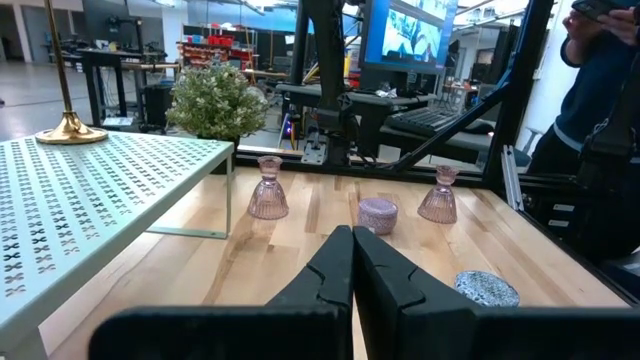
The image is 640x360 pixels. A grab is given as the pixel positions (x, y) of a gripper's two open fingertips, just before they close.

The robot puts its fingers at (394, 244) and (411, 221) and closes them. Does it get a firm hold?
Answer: No

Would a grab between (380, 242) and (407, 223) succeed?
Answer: No

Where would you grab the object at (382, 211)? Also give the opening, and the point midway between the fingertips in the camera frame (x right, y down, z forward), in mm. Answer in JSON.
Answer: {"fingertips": [[355, 213], [397, 231]], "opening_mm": 72, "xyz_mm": [78, 58, 479]}

